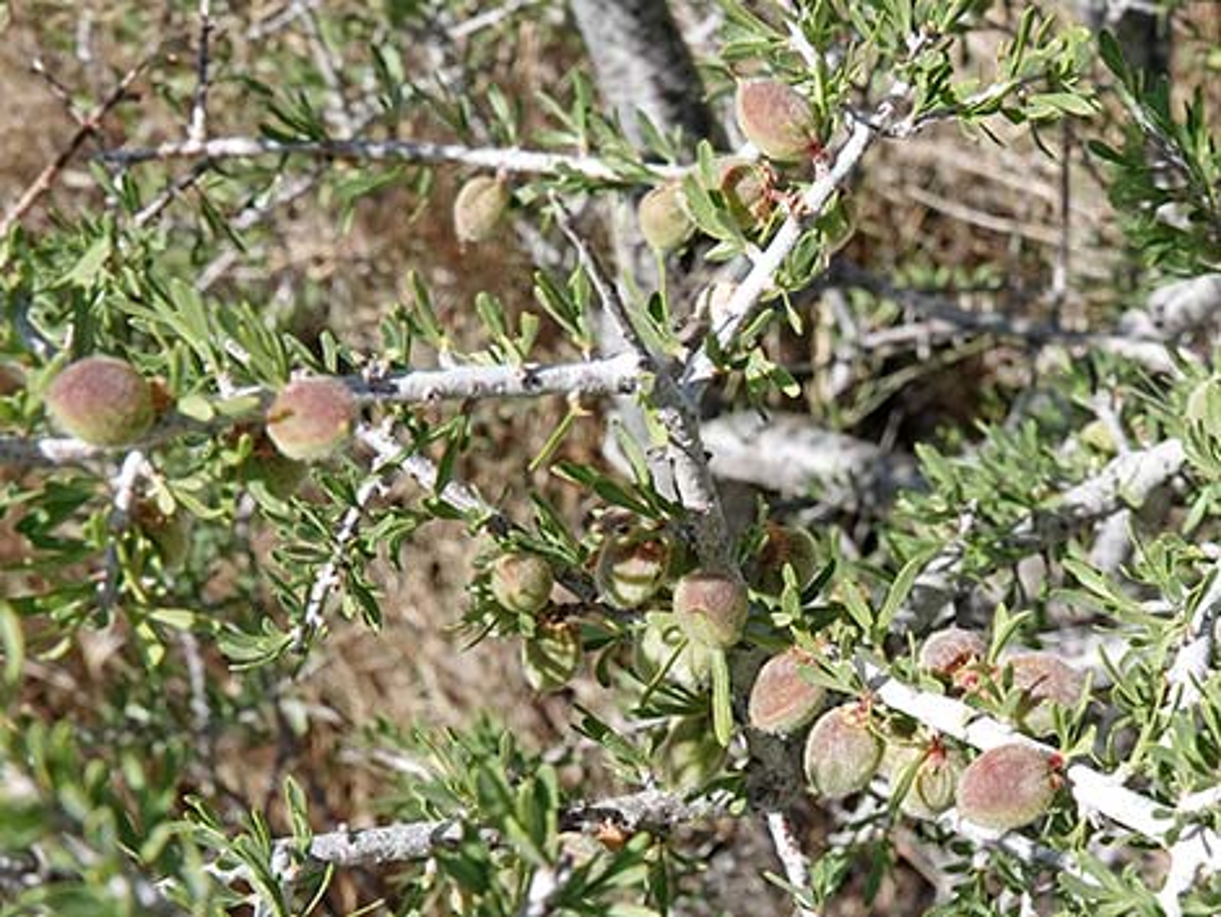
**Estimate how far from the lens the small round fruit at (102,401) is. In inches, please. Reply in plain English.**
11.3 inches.

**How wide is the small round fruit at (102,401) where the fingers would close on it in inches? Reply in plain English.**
It's about 0.5 inches across.

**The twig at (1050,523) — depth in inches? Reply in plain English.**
Depth: 16.2 inches.

